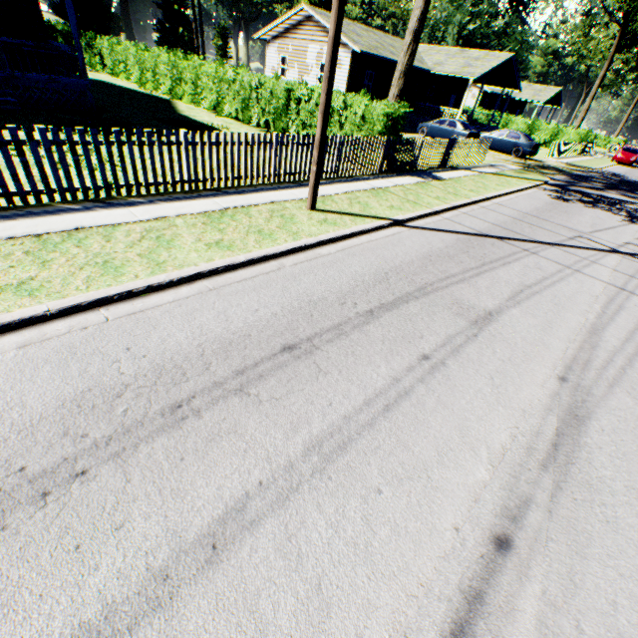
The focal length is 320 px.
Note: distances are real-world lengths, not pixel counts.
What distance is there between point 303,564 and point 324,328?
2.65 m

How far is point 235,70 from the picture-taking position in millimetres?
16766

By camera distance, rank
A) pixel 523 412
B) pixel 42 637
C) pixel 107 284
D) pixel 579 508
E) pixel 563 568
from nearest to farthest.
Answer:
pixel 42 637, pixel 563 568, pixel 579 508, pixel 523 412, pixel 107 284

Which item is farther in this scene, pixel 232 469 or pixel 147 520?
pixel 232 469

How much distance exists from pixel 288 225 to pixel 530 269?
5422mm

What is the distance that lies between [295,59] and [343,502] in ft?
111

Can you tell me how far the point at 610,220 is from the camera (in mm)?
12125

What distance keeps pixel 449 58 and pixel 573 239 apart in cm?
3024

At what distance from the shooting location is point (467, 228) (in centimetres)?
874

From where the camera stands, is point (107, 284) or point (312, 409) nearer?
point (312, 409)

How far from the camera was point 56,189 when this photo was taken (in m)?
5.95

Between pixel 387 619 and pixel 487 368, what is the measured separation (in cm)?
305

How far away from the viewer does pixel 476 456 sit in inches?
122

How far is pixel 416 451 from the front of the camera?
9.98 feet

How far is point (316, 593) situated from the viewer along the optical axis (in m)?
2.10

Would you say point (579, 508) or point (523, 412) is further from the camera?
point (523, 412)

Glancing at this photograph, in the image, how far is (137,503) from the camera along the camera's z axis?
7.72ft

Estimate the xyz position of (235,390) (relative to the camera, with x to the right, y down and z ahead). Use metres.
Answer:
(-0.86, 0.74, 3.30)

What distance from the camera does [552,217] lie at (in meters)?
11.1

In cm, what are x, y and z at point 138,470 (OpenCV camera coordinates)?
(-144, 120, 254)

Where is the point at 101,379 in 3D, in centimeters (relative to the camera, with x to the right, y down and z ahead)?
(-216, 60, 317)

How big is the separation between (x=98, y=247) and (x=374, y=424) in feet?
15.7

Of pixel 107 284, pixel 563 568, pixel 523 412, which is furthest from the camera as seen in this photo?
pixel 107 284
